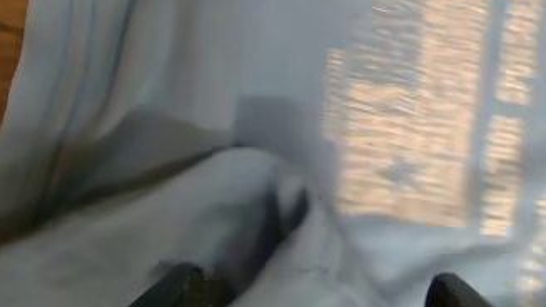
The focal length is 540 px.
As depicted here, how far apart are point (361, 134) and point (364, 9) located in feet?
0.15

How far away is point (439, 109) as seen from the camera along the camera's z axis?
201mm

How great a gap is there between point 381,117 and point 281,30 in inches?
1.94

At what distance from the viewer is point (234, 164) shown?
0.20 meters

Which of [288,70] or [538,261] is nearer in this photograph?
[288,70]

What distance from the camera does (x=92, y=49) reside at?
0.19 meters

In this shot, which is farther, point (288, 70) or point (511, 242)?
point (511, 242)

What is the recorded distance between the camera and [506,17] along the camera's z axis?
7.59 inches

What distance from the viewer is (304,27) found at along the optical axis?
19.0cm

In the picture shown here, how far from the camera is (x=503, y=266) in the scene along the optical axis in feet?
0.72

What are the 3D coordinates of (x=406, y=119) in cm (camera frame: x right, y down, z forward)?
(5.1, -1.3, 20.1)

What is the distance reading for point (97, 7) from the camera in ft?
0.60

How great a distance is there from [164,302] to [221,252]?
130 mm

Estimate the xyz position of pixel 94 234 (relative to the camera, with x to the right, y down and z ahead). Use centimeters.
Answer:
(-6.2, 2.8, 20.1)

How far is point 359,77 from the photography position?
0.20m

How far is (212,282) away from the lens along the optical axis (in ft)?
0.69

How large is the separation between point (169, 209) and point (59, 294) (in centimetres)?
5.0

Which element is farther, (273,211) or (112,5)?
(273,211)

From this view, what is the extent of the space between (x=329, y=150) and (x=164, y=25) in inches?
2.92

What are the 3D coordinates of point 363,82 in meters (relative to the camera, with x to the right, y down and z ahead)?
(0.033, -0.026, 0.196)

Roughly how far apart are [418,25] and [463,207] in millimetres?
75
